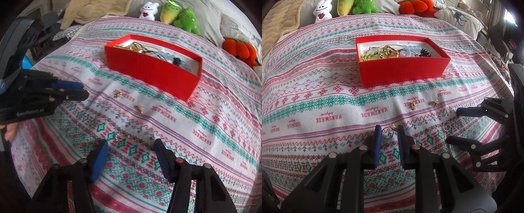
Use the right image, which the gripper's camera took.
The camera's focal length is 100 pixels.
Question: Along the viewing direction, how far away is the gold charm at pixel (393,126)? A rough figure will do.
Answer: 5 in

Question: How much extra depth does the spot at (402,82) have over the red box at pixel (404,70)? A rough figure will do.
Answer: 1 in

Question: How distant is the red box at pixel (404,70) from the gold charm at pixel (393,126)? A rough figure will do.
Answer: 4 in

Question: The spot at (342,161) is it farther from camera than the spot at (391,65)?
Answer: No

